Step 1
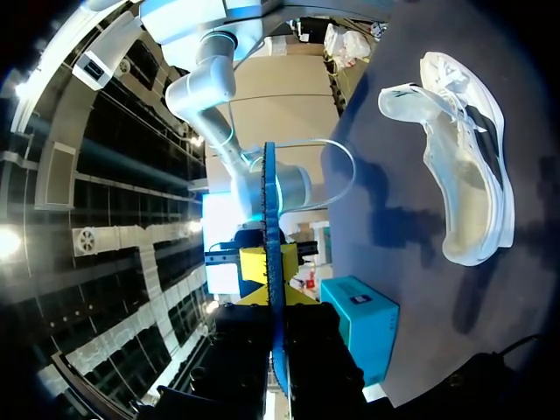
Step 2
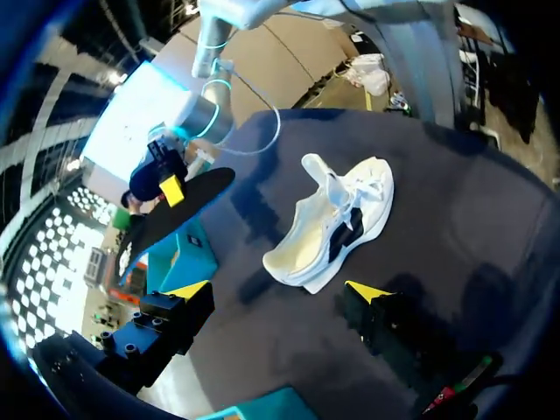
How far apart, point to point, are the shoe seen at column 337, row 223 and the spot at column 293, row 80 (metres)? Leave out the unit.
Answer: 2.53
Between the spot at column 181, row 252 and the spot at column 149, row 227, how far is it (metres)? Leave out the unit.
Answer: 0.30
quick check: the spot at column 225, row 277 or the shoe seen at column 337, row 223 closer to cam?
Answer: shoe seen at column 337, row 223
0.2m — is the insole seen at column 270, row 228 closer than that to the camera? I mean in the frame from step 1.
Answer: Yep.
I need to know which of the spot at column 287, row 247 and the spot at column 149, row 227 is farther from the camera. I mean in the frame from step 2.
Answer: spot at column 287, row 247
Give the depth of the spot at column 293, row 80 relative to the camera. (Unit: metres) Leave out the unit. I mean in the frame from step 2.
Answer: 2.01
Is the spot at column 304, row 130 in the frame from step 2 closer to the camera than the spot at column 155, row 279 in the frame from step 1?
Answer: Yep.
